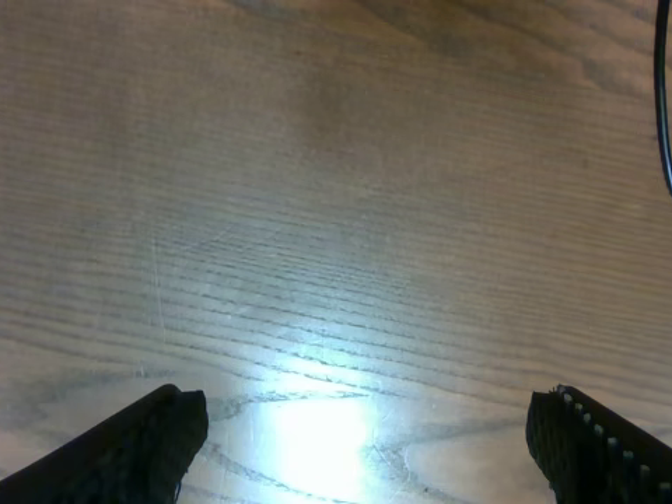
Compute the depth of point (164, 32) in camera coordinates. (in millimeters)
Approx. 207 millimeters.

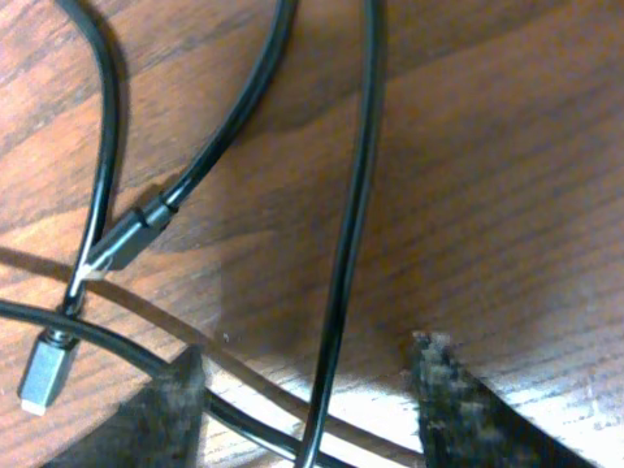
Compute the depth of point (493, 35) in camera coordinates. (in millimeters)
Approx. 88 millimeters.

